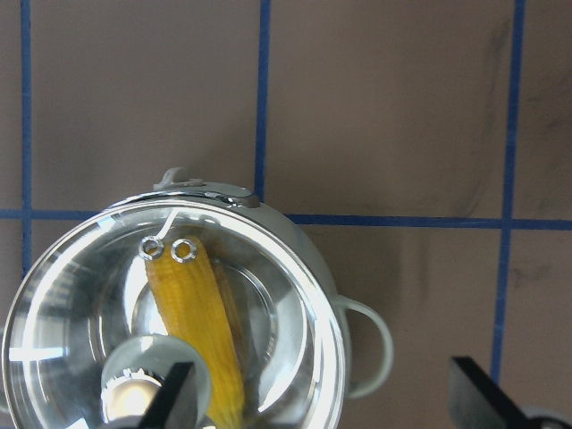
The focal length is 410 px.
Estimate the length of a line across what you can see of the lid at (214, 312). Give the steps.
True span: about 22.2 cm
Edge pixels: (10, 314), (332, 312)
Apparent span = sqrt((332 - 10)^2 + (314 - 312)^2) = 322 px
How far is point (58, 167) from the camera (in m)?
0.419
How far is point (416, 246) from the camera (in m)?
0.408
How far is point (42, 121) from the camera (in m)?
0.417
